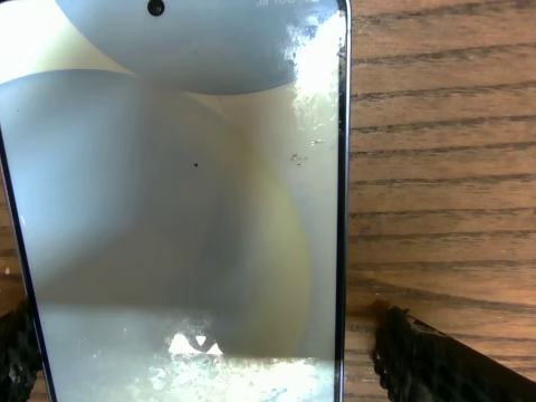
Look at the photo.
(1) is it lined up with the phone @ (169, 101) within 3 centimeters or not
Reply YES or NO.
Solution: NO.
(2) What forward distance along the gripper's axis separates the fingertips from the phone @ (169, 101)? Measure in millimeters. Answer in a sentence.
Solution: Along where the gripper points, the separation between its tips and the phone @ (169, 101) is 11 millimeters.
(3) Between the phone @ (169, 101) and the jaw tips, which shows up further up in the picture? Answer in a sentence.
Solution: The phone @ (169, 101) is further up in the picture.
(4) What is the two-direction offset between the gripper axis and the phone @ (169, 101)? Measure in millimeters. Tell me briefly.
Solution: The gripper should go 9 millimeters left and 57 millimeters up.
